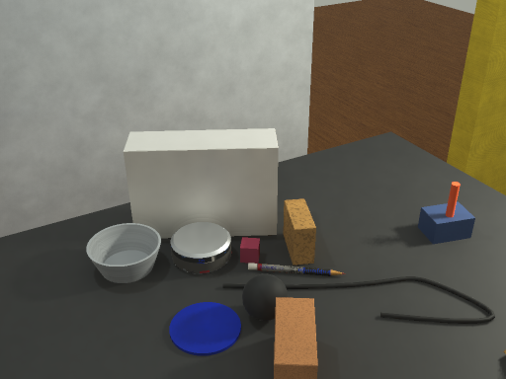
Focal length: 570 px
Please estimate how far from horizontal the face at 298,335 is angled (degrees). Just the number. 0
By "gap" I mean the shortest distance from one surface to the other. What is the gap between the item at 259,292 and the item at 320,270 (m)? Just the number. 0.057
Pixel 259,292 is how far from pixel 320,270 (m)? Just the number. 0.131
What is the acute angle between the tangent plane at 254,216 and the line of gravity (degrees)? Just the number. 0
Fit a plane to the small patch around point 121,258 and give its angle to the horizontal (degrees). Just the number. 1
